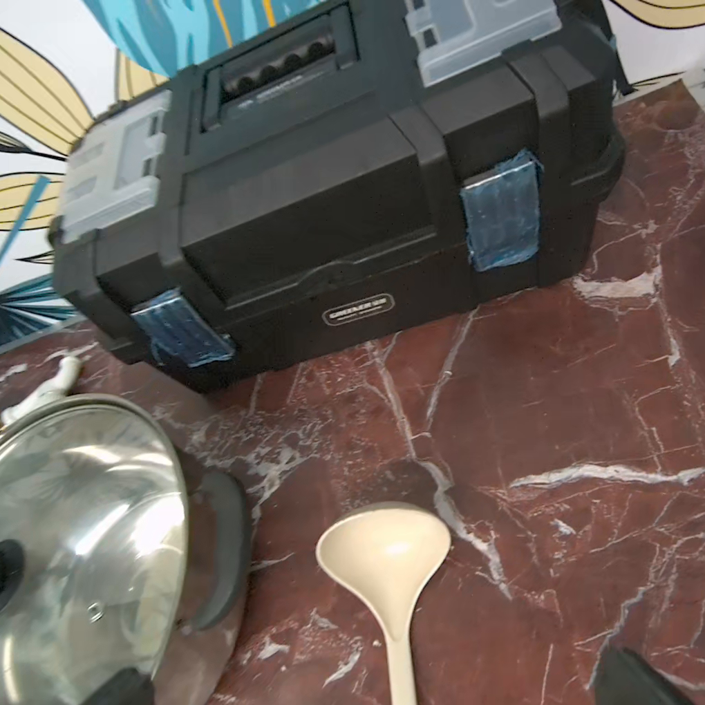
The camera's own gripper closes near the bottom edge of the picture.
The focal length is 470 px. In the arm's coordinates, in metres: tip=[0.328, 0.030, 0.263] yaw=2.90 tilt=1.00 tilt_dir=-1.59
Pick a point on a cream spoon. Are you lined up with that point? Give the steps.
Cream spoon: at (399, 646)
Going straight down, the gripper lands at: (496, 679)
Gap right in the image ≈ -0.062 m
Gap up in the image ≈ 0.018 m
Image right, in the arm's axes = (cos(yaw), sin(yaw)) = (cos(2.90), sin(2.90)) = (-0.971, 0.239)
Image up, in the arm's axes = (-sin(yaw), cos(yaw)) = (-0.239, -0.971)
Move = gap right × image right + gap up × image up = -0.062 × (-0.971, 0.239) + 0.018 × (-0.239, -0.971) = (0.056, -0.032) m
Target = tip + move = (0.328, 0.030) + (0.056, -0.032) = (0.384, -0.002) m
Distance to move = √(0.056² + (-0.032)²) = 0.064 m
Lined up (within 0.02 m)? 0.064 ≥ 0.02, so no
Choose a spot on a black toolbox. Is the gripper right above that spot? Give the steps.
Black toolbox: at (330, 194)
Going straight down, the gripper lands at: (496, 679)
Gap right in the image ≈ -0.056 m
Gap up in the image ≈ 0.250 m
Image right, in the arm's axes = (cos(yaw), sin(yaw)) = (cos(2.90), sin(2.90)) = (-0.971, 0.239)
Image up, in the arm's axes = (-sin(yaw), cos(yaw)) = (-0.239, -0.971)
Move = gap right × image right + gap up × image up = -0.056 × (-0.971, 0.239) + 0.250 × (-0.239, -0.971) = (-0.005, -0.256) m
Target = tip + move = (0.328, 0.030) + (-0.005, -0.256) = (0.323, -0.226) m
Distance to move = √((-0.005)² + (-0.256)²) = 0.256 m
Lined up (within 0.02 m)? 0.256 ≥ 0.02, so no
